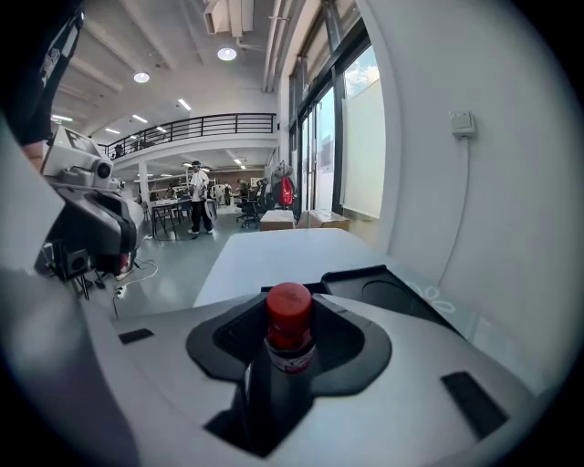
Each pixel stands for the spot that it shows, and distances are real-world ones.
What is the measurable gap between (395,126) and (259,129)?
5.184 metres

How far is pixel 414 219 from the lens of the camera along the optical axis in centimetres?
46.8

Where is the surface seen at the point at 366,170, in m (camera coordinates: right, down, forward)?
(0.698, -0.569, 1.143)

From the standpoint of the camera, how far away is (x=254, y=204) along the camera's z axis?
327.1cm

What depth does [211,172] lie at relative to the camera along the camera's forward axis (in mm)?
4936

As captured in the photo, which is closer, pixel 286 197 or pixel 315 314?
pixel 315 314

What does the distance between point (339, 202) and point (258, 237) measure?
4.157 ft

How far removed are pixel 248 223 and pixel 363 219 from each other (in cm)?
284.9

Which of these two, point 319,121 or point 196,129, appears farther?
point 196,129

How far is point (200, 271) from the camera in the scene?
1.578 m

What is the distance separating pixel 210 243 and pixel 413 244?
287.1 cm

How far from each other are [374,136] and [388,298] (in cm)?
133.6

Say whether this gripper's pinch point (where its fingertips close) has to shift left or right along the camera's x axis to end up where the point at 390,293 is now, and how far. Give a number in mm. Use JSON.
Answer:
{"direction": "right", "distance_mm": 171}

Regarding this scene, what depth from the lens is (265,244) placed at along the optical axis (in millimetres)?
560

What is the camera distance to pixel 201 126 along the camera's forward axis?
3682mm

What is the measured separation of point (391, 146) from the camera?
509mm

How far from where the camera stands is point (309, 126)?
7.386ft

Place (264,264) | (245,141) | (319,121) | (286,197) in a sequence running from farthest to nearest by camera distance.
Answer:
(245,141), (286,197), (319,121), (264,264)

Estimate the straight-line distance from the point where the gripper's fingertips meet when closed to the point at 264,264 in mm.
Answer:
327

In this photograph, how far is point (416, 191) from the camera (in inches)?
17.58

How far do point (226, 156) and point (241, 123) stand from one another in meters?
1.389

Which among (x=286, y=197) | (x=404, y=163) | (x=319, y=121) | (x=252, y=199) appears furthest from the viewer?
(x=252, y=199)

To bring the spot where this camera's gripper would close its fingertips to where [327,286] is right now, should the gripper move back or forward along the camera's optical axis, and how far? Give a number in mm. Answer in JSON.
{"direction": "forward", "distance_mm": 114}

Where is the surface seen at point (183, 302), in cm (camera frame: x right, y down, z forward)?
(-107.6, 71.6, 106.6)

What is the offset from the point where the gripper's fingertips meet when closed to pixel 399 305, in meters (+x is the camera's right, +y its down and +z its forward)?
(0.171, 0.062, 0.058)

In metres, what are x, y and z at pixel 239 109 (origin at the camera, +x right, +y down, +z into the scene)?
(-1.890, -4.338, 3.820)

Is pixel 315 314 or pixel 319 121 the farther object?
pixel 319 121
